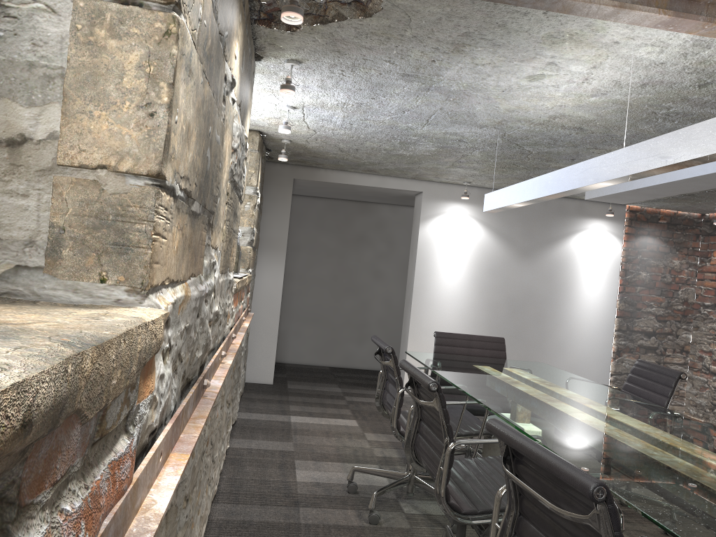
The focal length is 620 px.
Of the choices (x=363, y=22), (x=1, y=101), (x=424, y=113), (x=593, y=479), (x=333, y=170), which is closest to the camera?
(x=1, y=101)

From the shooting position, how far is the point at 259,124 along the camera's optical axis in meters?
4.42

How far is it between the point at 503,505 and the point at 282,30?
6.69ft

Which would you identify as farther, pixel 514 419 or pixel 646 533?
pixel 646 533

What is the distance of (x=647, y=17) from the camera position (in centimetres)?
196

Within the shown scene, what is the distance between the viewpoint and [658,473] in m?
1.67

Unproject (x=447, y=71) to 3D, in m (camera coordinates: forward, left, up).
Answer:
(2.92, -0.42, 0.93)

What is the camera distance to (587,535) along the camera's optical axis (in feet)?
4.08

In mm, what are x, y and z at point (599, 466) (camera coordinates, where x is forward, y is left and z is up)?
(1686, -657, -537)

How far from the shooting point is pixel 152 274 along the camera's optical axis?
1.02 m

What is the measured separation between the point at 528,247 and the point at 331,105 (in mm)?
3337

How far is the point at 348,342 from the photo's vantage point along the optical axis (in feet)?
24.6

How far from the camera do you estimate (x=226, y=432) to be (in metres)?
3.62

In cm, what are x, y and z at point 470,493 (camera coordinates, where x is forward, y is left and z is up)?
(219, -40, -79)

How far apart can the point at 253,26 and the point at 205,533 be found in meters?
2.15

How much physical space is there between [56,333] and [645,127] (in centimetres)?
357

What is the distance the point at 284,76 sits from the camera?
3252 mm

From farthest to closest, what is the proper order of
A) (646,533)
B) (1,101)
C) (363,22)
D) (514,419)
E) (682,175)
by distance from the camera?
(682,175), (646,533), (363,22), (514,419), (1,101)

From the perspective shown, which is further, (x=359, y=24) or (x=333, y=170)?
(x=333, y=170)

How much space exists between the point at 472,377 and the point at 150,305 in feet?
7.42

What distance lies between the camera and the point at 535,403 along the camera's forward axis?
251cm

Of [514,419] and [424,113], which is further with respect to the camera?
[424,113]

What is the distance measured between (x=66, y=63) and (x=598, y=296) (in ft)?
20.6
